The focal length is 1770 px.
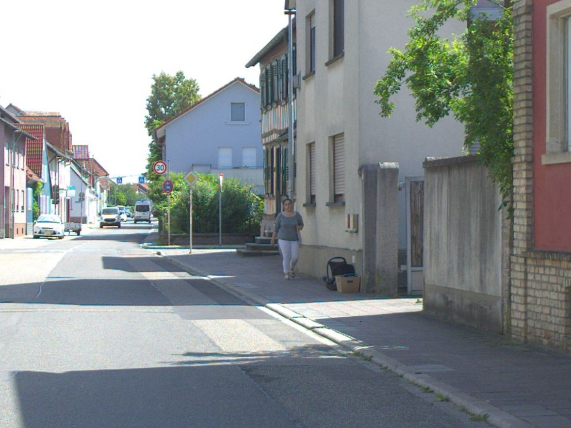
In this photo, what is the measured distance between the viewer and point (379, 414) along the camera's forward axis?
13.1m

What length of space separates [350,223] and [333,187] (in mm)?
2452

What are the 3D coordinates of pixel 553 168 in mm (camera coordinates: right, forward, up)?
(2725, 18136, 454)

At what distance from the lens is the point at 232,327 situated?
72.1 feet

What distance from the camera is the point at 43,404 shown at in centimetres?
1337

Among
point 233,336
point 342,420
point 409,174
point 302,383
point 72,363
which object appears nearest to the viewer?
point 342,420

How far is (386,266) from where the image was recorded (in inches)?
1146

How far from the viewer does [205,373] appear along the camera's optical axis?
16.0 meters

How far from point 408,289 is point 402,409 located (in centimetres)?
1428

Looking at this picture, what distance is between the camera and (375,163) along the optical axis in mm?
30054

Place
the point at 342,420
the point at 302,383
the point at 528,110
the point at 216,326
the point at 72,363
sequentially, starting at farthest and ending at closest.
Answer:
the point at 216,326, the point at 528,110, the point at 72,363, the point at 302,383, the point at 342,420

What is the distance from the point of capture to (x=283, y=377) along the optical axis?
15911mm

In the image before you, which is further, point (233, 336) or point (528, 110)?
point (233, 336)

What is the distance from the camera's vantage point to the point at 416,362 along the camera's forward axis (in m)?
16.8

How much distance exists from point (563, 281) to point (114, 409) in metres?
5.97

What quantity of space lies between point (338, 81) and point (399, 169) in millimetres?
7049

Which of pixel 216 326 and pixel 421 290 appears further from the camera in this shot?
pixel 421 290

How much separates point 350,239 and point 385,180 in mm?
4082

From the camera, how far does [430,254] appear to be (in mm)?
27836

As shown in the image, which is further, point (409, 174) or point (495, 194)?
point (409, 174)

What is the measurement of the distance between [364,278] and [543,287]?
11304 millimetres

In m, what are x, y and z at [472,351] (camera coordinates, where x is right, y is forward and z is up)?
(1.88, 17.94, -1.38)

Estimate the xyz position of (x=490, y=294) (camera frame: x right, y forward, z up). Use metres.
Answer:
(2.41, 20.99, -0.94)
